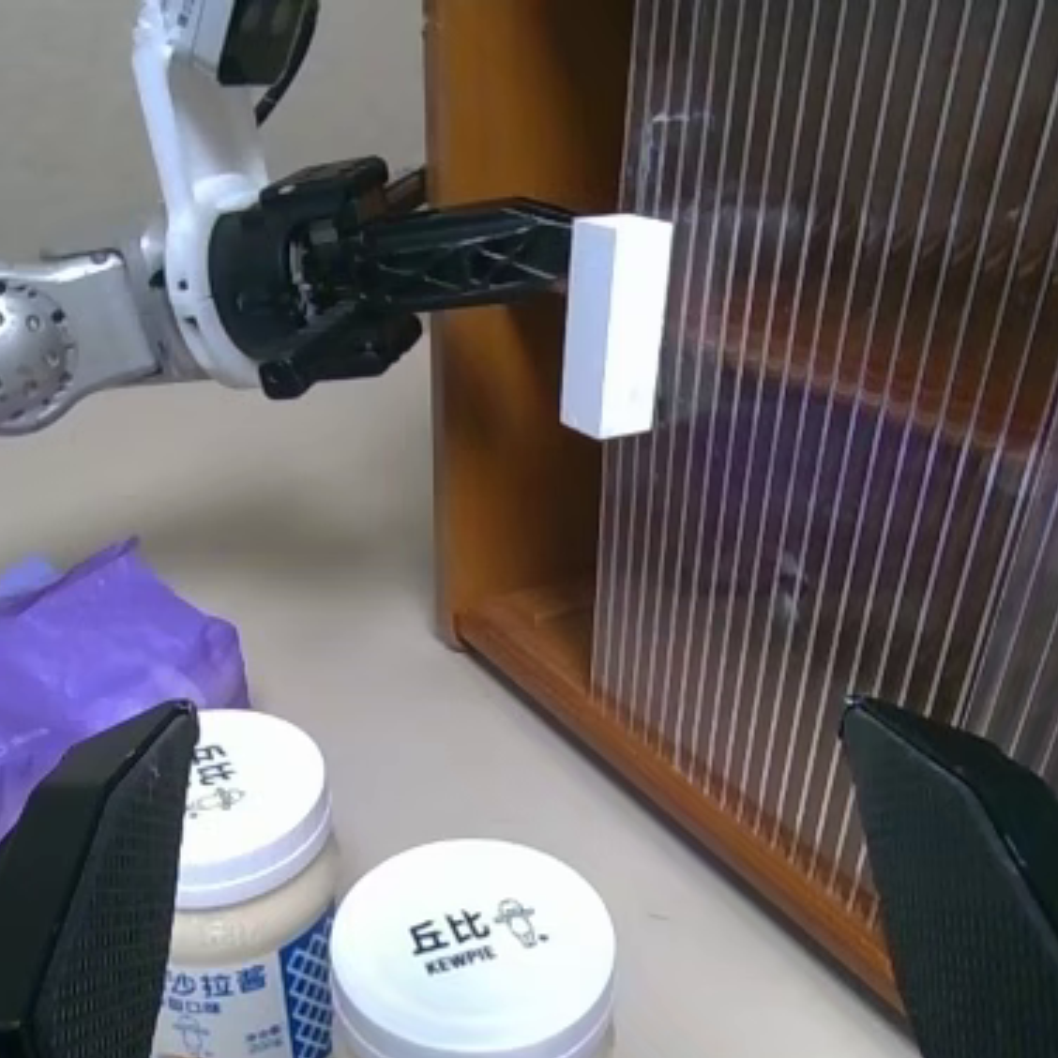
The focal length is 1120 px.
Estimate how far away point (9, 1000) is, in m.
0.068
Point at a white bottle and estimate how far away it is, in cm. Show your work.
Location: (474, 949)
Opposite edges: (336, 1034), (612, 1034)
Span in the image = 612 - 336 = 276 px
Actual span ≈ 5.2 cm
Distance from the camera = focal length * actual span / span in the image = 1120 * 5.2 / 276 = 21.1 cm
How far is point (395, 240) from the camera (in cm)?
30.9
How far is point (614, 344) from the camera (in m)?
0.292
